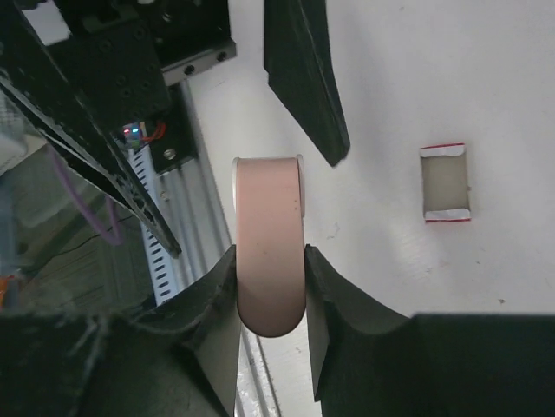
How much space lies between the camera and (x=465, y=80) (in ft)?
1.044

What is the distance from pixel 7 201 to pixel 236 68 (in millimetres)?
519

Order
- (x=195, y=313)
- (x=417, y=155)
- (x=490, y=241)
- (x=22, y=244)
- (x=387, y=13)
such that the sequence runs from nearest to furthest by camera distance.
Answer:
(x=195, y=313), (x=490, y=241), (x=417, y=155), (x=387, y=13), (x=22, y=244)

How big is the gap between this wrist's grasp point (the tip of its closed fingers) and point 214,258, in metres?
0.271

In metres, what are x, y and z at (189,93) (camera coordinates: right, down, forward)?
(-0.123, -0.162, 0.464)

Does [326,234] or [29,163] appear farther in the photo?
[29,163]

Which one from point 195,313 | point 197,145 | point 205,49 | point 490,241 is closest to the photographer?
point 195,313

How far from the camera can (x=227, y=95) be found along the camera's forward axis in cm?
43.5

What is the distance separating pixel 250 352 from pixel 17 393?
0.370 m

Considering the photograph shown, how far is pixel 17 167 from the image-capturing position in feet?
2.037

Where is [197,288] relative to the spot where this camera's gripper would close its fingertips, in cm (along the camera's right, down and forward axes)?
(-2.1, 0.4, -5.6)

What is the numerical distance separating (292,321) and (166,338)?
0.065 metres

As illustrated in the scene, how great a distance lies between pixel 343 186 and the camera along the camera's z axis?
0.353 metres

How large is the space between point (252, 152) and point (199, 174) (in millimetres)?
81

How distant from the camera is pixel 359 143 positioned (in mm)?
352

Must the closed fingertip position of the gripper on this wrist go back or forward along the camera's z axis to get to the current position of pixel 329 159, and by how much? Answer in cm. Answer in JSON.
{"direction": "forward", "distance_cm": 2.2}

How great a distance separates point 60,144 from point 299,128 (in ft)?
0.924

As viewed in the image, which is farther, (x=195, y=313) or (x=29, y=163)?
(x=29, y=163)

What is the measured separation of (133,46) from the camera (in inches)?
5.81

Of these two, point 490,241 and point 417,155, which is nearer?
point 490,241

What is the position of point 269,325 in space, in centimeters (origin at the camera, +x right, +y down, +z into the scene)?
(-0.3, 3.5, 10.4)

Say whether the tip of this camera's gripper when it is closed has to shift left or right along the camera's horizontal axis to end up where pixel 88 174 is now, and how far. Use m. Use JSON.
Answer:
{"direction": "left", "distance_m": 0.088}

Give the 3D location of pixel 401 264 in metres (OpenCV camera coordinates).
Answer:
(0.116, 0.051, 0.318)

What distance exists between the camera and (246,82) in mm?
425

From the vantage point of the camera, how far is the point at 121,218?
0.489 m

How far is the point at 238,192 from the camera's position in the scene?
0.383 ft

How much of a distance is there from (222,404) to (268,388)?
1.020 ft
